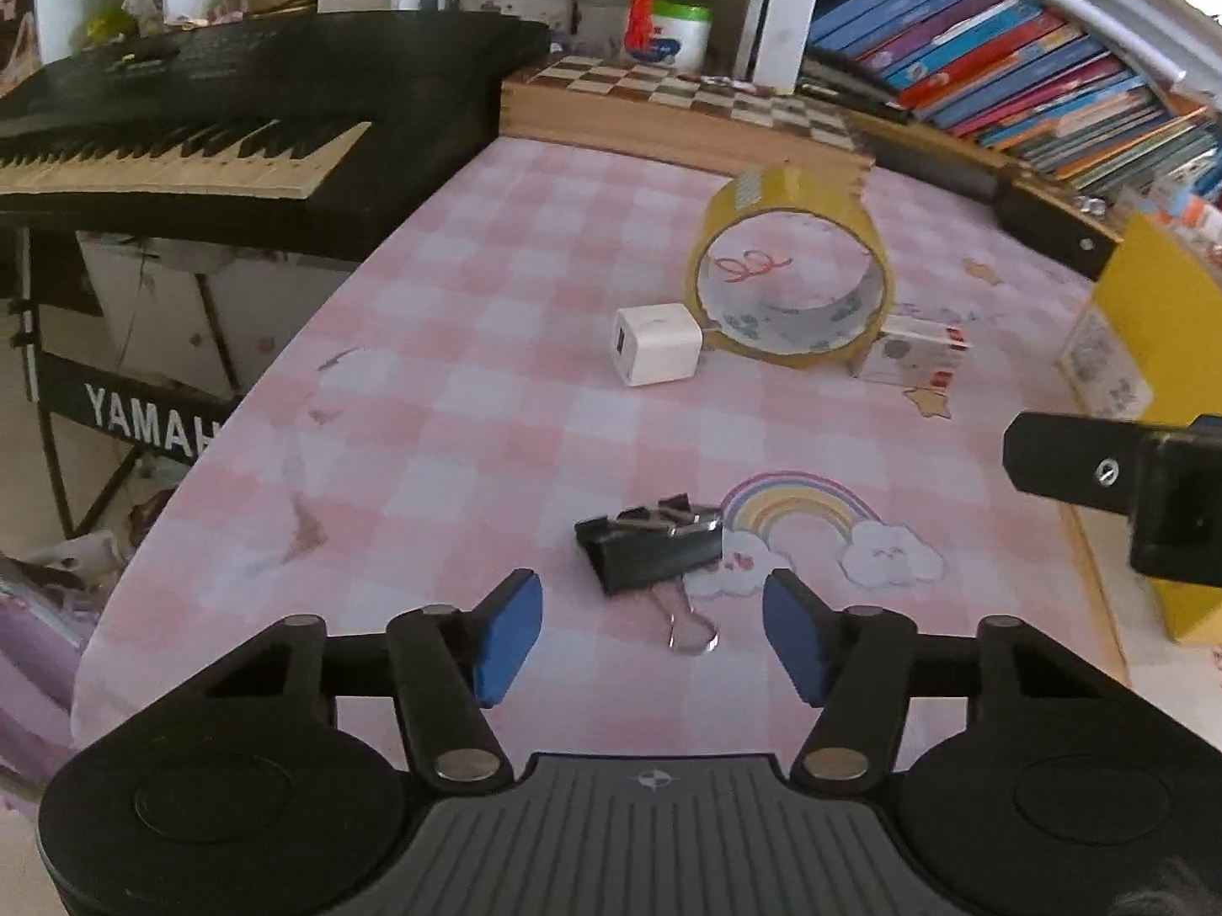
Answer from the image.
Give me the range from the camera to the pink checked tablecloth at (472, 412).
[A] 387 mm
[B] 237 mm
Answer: [B] 237 mm
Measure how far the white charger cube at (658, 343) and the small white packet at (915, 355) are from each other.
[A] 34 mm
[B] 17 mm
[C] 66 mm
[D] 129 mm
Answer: [D] 129 mm
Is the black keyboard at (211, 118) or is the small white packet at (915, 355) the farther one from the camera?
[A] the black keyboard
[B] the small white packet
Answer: [A] the black keyboard
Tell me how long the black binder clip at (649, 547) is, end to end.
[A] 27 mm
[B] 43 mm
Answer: [B] 43 mm
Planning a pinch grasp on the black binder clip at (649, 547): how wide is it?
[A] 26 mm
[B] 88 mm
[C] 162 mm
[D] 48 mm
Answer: [A] 26 mm
